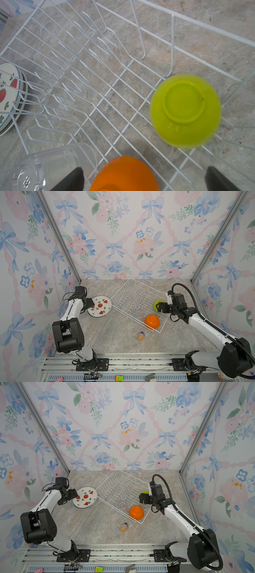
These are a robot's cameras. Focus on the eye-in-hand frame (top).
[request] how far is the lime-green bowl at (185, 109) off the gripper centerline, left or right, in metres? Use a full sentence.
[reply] Measured left/right from the fingertips, the lime-green bowl at (185, 109) sits 0.053 m to the right.
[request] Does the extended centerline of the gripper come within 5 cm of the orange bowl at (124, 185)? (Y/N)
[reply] N.
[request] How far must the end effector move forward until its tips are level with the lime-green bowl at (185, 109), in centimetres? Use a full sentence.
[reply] Moving straight along its axis, the tool tip reaches the level of the lime-green bowl at (185, 109) after 7.7 cm.
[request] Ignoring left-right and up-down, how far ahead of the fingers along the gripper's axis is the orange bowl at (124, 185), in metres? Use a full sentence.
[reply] The axial distance from the jaws to the orange bowl at (124, 185) is 0.042 m.
